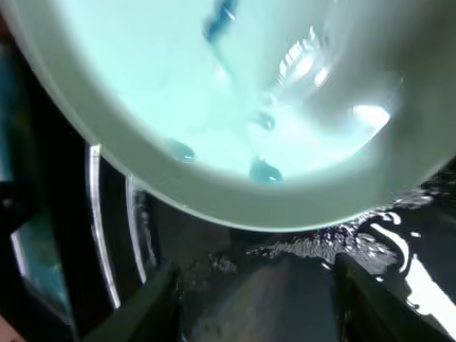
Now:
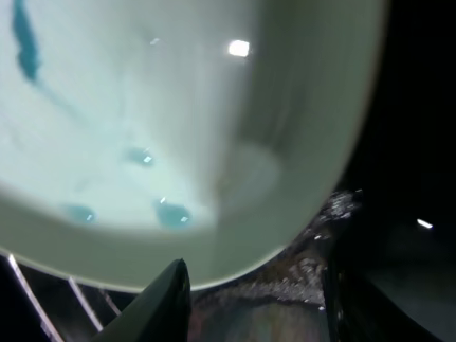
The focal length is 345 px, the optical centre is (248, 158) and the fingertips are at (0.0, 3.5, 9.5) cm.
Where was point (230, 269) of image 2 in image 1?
[295, 224]
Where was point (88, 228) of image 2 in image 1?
[184, 164]
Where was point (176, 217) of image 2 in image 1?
[266, 175]
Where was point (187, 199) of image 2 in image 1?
[286, 164]
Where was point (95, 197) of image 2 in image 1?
[203, 142]
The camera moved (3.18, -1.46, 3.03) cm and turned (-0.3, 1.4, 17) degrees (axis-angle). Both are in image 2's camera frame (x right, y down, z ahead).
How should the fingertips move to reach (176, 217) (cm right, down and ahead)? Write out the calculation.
Same point in image 1: (266, 175)
Lens distortion: small
With the camera's turn undone = (266, 175) rotated by (0.3, -1.4, -17) degrees = (262, 168)
Disparity in x = 262 - 176 = 86 px
Pixels from centre = 262 - 248 = 14 px
Depth = (focal length · move right - pixels from centre · move ahead) / disparity = (345 · 3.18 - 14 · 3.03) / 86 = (1097.1 - 42.42) / 86 = 1054.68 / 86 = 12.3 cm
Right of the camera = (x - centre x) · depth / focal length = (176 - 248) · 12.3 / 345 = -2.6 cm
Down from the camera = (y - centre y) · depth / focal length = (217 - 158) · 12.3 / 345 = 2.1 cm
From the fingertips = (right, down, depth) - fingertips = (-2.6, 2.1, 12.3) - (0.0, 3.5, 9.5) = (-2.6, -1.4, 2.8) cm
Would the fingertips close on that exact spot? no
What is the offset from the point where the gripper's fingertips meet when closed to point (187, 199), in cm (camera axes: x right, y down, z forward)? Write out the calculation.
Same point in image 1: (286, 164)
Lens distortion: small
With the camera's turn undone = (286, 164) rotated by (0.3, -1.4, -17) degrees = (277, 152)
Disparity in x = 277 - 187 = 90 px
Pixels from centre = 277 - 248 = 29 px
Depth = (focal length · move right - pixels from centre · move ahead) / disparity = (345 · 3.18 - 29 · 3.03) / 90 = (1097.1 - 87.87) / 90 = 1009.23 / 90 = 11.2 cm
Right of the camera = (x - centre x) · depth / focal length = (187 - 248) · 11.2 / 345 = -2.0 cm
Down from the camera = (y - centre y) · depth / focal length = (199 - 158) · 11.2 / 345 = 1.3 cm
From the fingertips = (right, down, depth) - fingertips = (-2.0, 1.3, 11.2) - (0.0, 3.5, 9.5) = (-2.0, -2.2, 1.7) cm
Would the fingertips close on that exact spot? no
